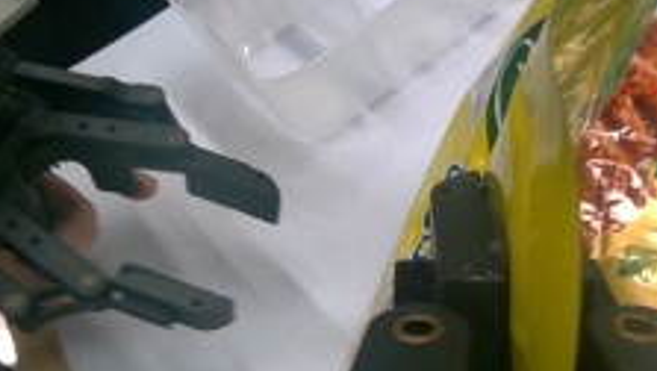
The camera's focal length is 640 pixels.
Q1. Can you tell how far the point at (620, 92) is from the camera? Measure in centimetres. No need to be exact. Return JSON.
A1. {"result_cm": 27}

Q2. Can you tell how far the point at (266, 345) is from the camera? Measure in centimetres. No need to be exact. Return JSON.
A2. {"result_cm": 28}

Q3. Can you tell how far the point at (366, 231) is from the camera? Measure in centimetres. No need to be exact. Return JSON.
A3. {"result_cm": 30}

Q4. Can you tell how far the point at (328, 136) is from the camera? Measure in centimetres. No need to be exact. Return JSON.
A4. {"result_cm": 35}

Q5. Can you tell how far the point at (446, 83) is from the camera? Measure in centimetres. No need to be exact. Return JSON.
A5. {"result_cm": 34}

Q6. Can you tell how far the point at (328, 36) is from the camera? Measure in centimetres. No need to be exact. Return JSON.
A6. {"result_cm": 39}

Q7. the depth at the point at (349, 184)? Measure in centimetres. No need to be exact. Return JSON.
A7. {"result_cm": 32}

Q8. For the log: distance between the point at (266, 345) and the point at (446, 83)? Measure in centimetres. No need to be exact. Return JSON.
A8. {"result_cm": 16}

